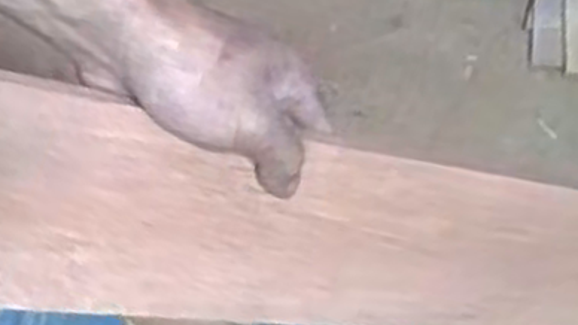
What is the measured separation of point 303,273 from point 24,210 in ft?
0.53

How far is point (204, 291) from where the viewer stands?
1.760ft

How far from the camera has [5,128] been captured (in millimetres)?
447

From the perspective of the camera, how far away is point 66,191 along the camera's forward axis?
18.63 inches

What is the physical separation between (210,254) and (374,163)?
100mm

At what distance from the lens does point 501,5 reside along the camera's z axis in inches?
60.61

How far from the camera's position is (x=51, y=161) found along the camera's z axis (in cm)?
46.4

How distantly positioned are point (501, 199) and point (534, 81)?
35.89 inches

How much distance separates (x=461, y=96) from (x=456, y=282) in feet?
3.00

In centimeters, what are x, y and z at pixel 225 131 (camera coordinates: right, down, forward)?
(-2.8, -1.3, 47.8)

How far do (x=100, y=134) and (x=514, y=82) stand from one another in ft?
3.65

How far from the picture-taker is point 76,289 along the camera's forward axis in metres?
0.49

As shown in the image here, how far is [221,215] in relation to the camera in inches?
20.73

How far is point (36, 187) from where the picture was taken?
0.46 meters

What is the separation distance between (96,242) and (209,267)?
0.07 meters

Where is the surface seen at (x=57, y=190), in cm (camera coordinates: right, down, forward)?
(-10.0, 1.2, 47.1)

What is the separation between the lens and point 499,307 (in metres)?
0.66

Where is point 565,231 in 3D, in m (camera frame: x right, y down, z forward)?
(0.167, 0.042, 0.671)
